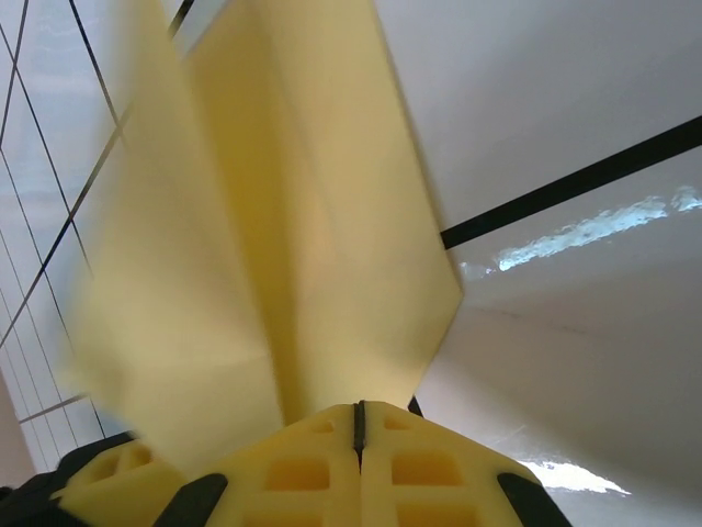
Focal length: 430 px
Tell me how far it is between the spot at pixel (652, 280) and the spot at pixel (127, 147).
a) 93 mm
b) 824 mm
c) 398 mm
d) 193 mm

d) 193 mm

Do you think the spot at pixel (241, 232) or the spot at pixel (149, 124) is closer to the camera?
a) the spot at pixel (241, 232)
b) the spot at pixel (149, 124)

a) the spot at pixel (241, 232)

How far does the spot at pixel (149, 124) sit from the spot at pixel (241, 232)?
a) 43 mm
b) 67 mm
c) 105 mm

b) 67 mm

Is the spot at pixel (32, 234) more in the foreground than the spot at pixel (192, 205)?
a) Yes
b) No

b) No

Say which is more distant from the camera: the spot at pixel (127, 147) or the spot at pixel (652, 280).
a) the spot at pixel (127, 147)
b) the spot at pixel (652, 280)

a) the spot at pixel (127, 147)

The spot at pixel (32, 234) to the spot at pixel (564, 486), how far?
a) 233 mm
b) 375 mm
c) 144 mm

b) 375 mm

